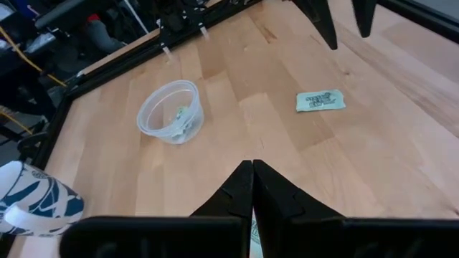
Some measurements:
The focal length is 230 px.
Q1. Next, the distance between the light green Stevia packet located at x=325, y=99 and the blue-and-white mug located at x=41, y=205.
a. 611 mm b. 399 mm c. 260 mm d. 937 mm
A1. b

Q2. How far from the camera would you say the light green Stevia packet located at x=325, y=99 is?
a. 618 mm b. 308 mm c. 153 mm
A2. b

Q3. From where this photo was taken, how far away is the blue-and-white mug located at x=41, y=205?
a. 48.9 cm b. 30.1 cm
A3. b

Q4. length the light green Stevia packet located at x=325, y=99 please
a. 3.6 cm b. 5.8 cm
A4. b

